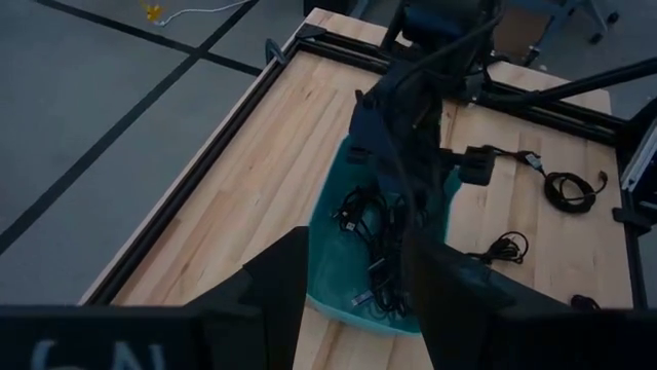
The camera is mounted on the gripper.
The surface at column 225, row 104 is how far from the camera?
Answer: The depth is 194.1 centimetres.
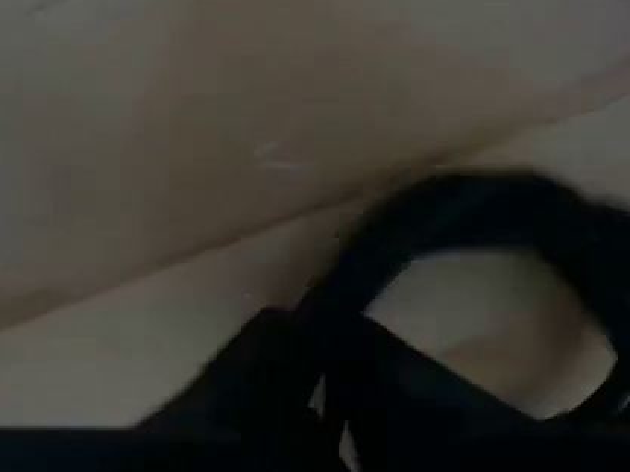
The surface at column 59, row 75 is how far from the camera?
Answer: The depth is 8.8 centimetres.
